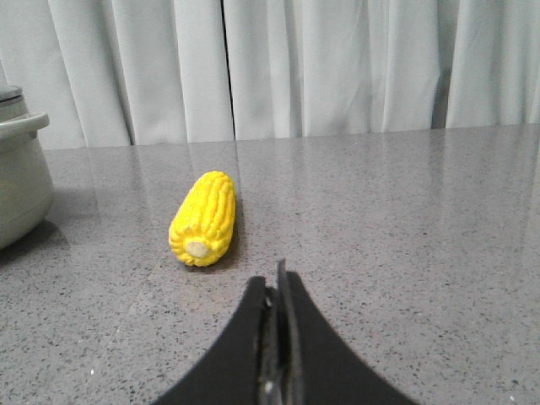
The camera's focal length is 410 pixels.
* **the yellow corn near <203, 223> offset from gripper (L/R):** left: 5.5 cm
* **the pot near <25, 176> horizontal side vs hand:** left
* **forward reach from the fingertips to the pot near <25, 176>:** 27.0 cm
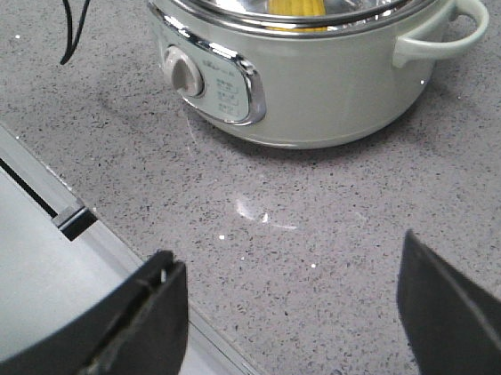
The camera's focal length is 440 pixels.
* **the pot near <279, 81> offset from gripper (L/R):** left: 0.6 cm
* **forward reach from the fingertips to the pot near <279, 81>:** 19.6 cm
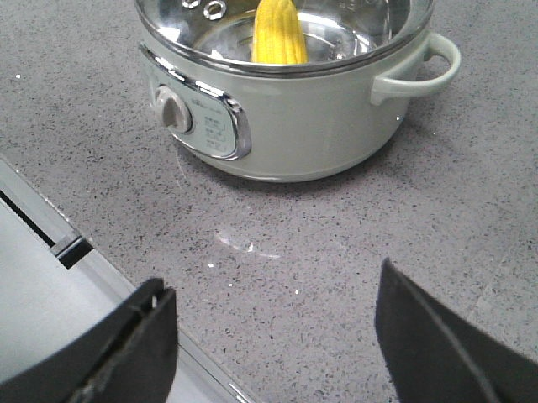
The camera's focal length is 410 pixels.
* **the yellow corn near <277, 39> offset from gripper (L/R):** right: 0.5 cm
* **forward reach from the fingertips to the yellow corn near <277, 39>:** 28.6 cm
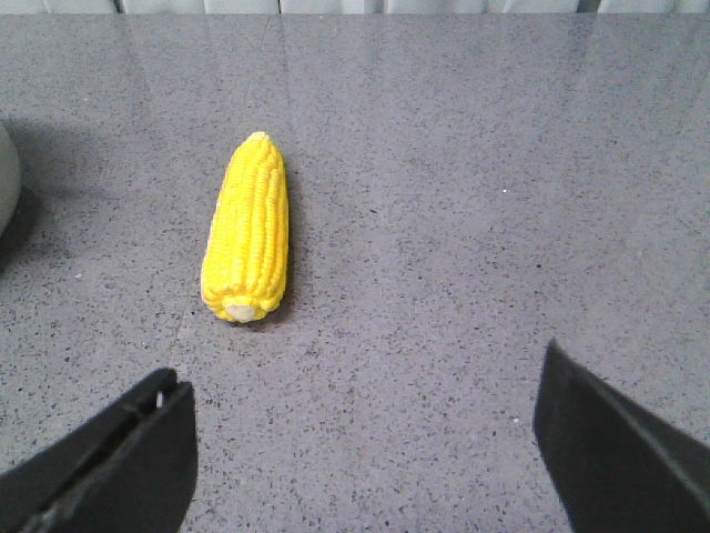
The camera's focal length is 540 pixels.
* **the yellow corn near <247, 247> offset from gripper (L/R):** left: 6.8 cm
* **forward reach from the fingertips to the yellow corn near <247, 247>:** 21.4 cm
